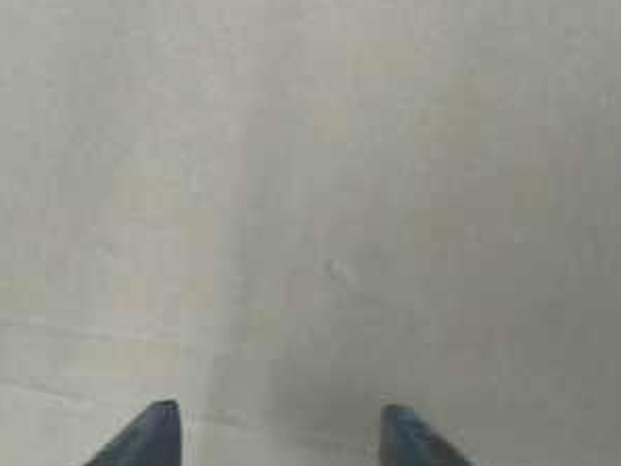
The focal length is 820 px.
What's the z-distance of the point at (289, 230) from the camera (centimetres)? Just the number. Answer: 17.5
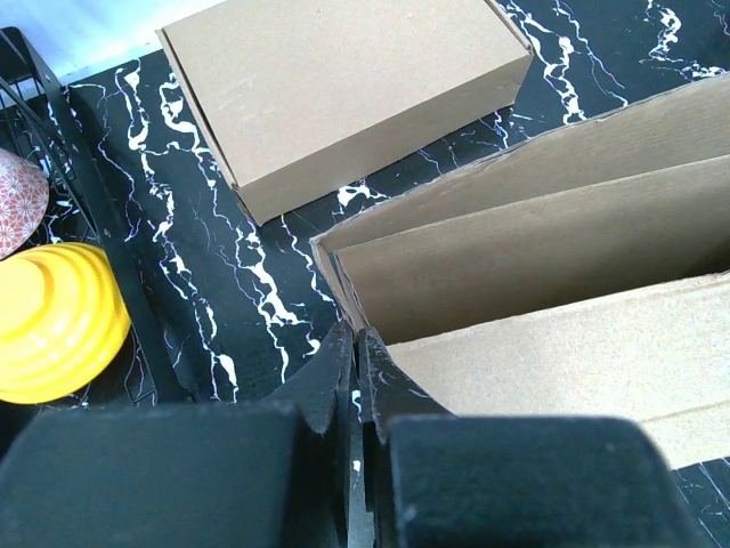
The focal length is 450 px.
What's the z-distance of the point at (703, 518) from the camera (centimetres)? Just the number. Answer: 29.3
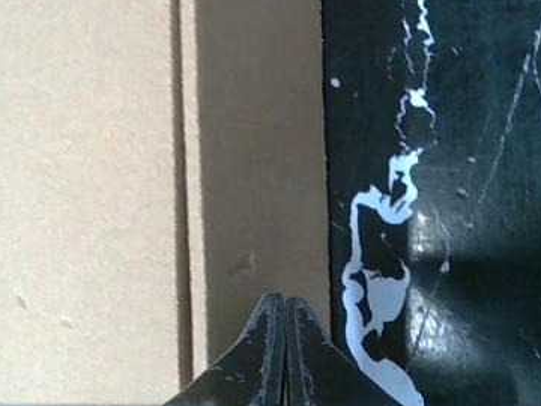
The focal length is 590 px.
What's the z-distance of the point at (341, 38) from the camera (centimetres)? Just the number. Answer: 18.5
